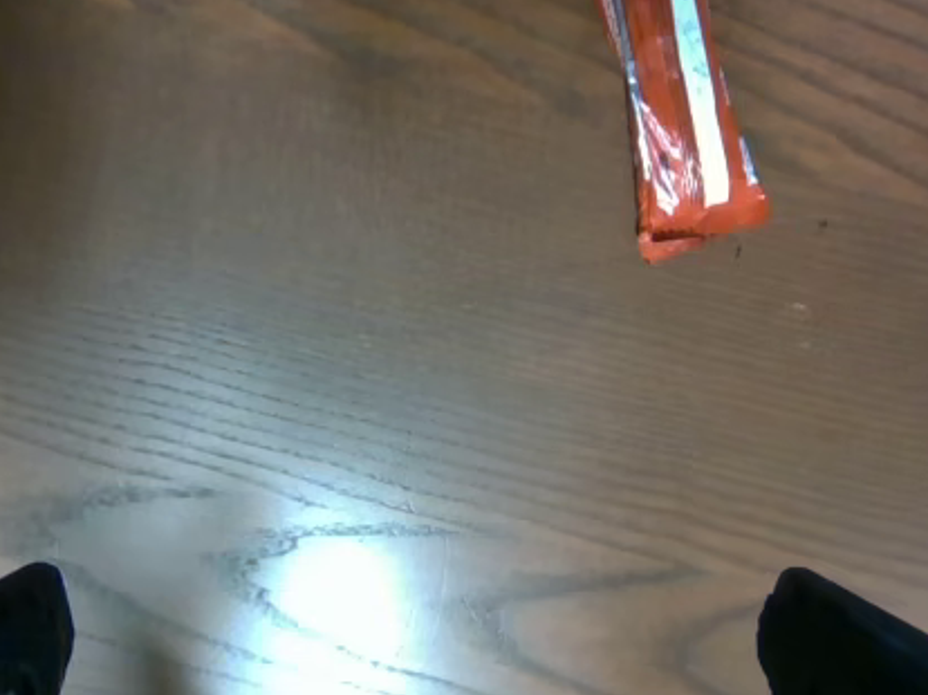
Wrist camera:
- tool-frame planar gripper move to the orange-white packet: Right by 11.3 cm and up by 0.1 cm.
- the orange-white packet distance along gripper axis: 20.5 cm.
